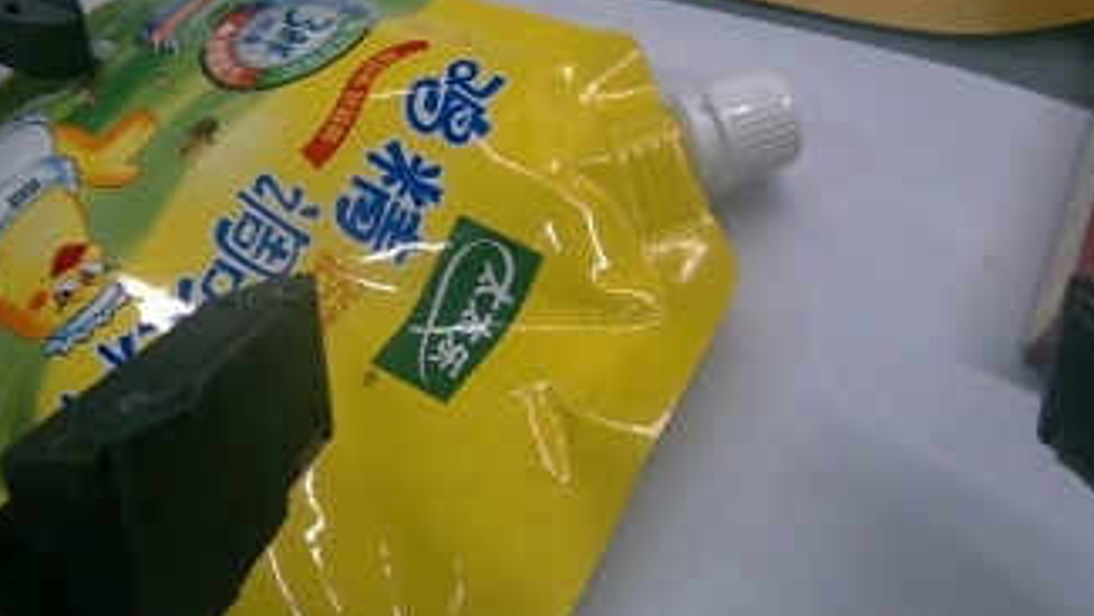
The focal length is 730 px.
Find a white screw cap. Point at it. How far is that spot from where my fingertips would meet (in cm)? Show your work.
Where the fingertips would meet: pixel (675, 297), depth ~ 11.2 cm
White screw cap: pixel (748, 126), depth ~ 14.0 cm
Forward = object depth - fingertip depth = 14.0 - 11.2 = 2.8 cm
Right of the fingertips ~ 1.6 cm
Down from the fingertips ~ -3.1 cm
Total distance = sqrt(forward**2 + right**2 + down**2) = sqrt(2.8**2 + 1.6**2 + (-3.1)**2) = 4.5 cm
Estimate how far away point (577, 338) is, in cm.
13.1
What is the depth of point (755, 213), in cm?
15.7
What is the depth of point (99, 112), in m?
0.167
